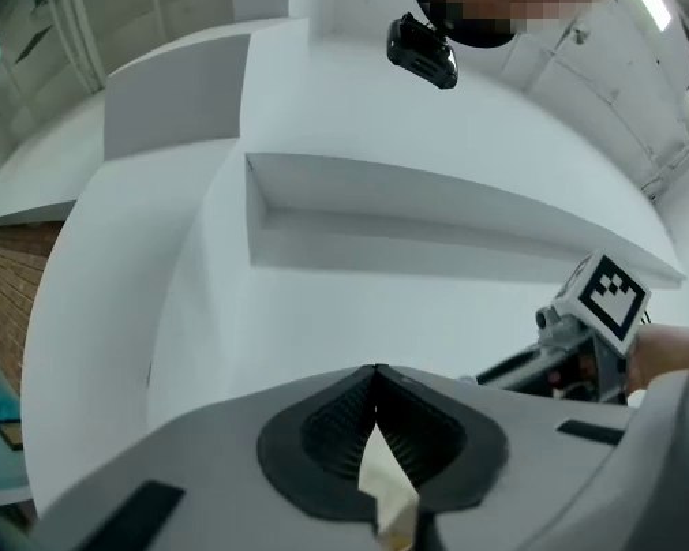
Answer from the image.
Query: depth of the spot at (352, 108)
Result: about 38.7 centimeters
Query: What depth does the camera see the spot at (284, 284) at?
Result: about 41.1 centimeters
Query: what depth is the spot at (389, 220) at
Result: about 48.3 centimeters
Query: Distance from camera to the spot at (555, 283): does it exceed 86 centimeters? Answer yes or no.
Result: no
